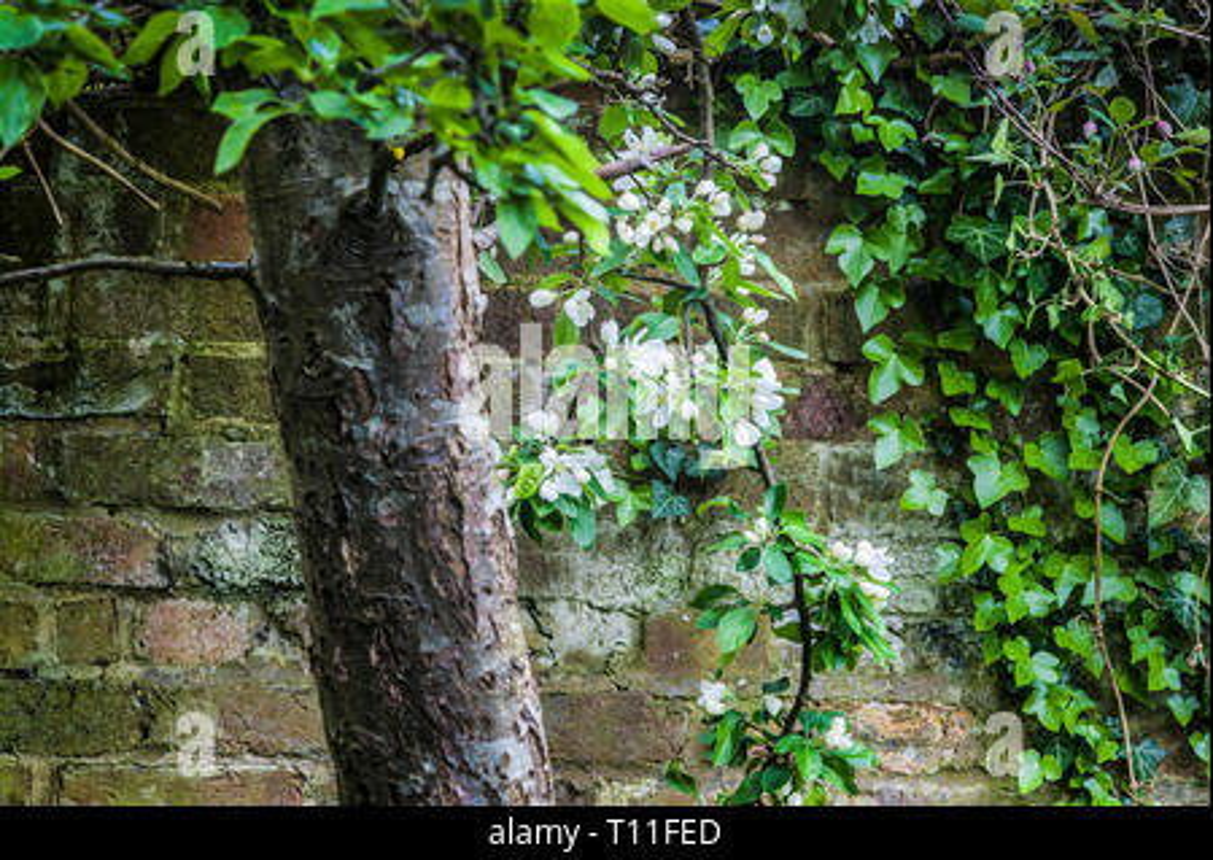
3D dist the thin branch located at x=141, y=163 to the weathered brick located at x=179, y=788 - 547 millimetres
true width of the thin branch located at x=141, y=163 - 8 millimetres
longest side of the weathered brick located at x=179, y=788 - 211 millimetres
